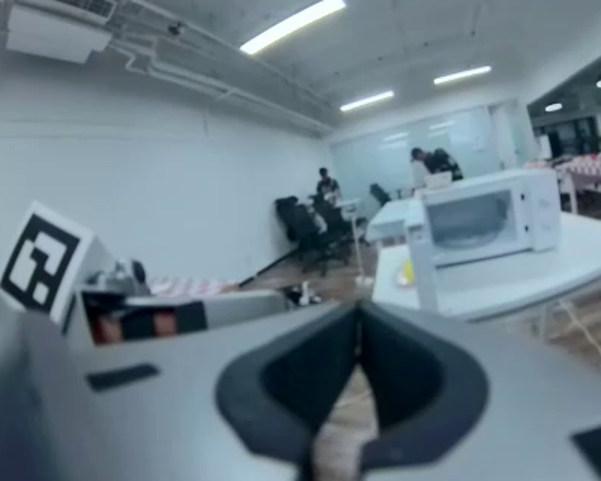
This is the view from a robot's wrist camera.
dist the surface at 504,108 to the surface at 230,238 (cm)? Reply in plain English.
About 650 cm, straight-line.

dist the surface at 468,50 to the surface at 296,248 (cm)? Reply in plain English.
About 574 cm, straight-line.

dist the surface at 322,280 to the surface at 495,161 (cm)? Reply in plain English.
About 486 cm, straight-line.

